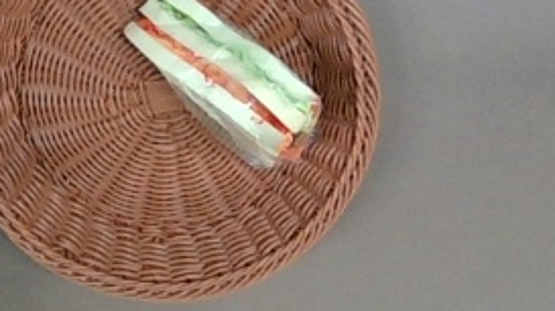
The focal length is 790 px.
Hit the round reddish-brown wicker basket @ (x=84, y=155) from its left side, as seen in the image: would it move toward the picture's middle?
yes
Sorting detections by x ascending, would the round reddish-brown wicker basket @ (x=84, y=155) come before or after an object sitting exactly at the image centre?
before
